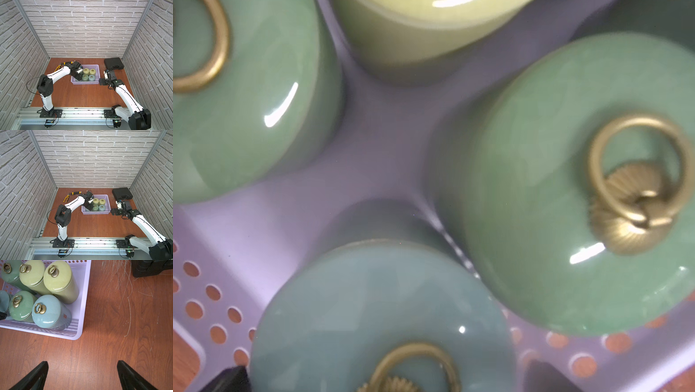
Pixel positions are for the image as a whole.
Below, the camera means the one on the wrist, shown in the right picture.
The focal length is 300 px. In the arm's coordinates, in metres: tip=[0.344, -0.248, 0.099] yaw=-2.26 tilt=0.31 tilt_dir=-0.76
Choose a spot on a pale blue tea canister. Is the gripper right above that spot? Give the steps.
Pale blue tea canister: pixel (380, 315)
Where the gripper would land: (389, 374)
Gap right in the image ≈ -0.003 m
Gap up in the image ≈ 0.024 m
Image right, in the arm's axes = (cos(yaw), sin(yaw)) = (cos(-2.26), sin(-2.26)) = (-0.636, -0.772)
Image up, in the arm's axes = (-sin(yaw), cos(yaw)) = (0.772, -0.636)
Move = gap right * image right + gap up * image up = -0.003 * (-0.636, -0.772) + 0.024 * (0.772, -0.636) = (0.020, -0.013) m
Goal = tip + move = (0.344, -0.248) + (0.020, -0.013) = (0.364, -0.261) m
Distance to move = sqrt(0.020^2 + (-0.013)^2) = 0.024 m
Lined up (within 0.02 m)? 0.024 >= 0.02, so no
